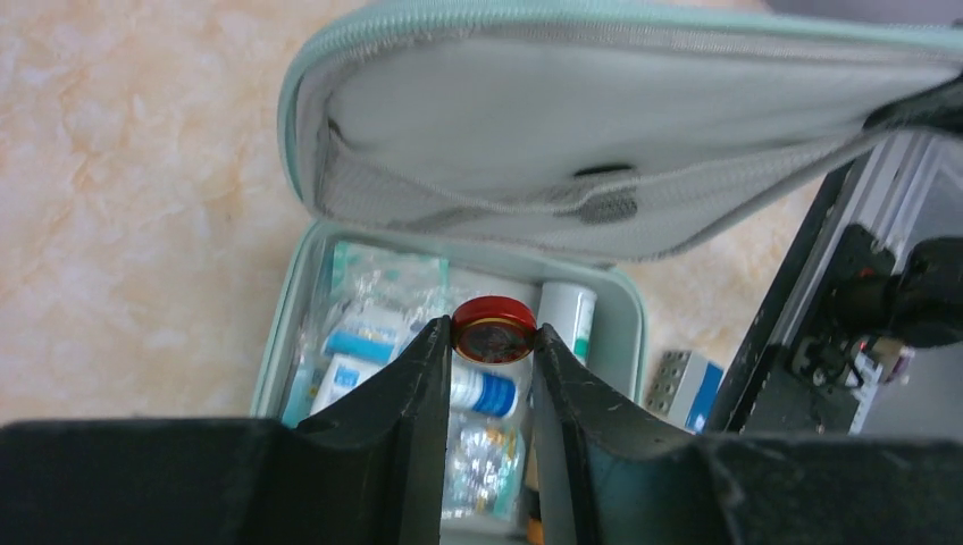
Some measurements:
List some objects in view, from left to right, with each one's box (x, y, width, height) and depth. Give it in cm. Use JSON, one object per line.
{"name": "clear plastic packet", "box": [280, 320, 49, 108], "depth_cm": 33.3}
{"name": "clear plastic packet", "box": [318, 241, 131, 123], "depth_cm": 35.1}
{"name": "clear plastic packet", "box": [442, 413, 83, 109], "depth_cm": 37.5}
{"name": "white bottle", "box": [450, 362, 69, 56], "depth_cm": 36.5}
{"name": "white bottle", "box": [537, 282, 59, 84], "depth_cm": 38.7}
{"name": "blue and white box", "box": [644, 351, 81, 83], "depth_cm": 42.7}

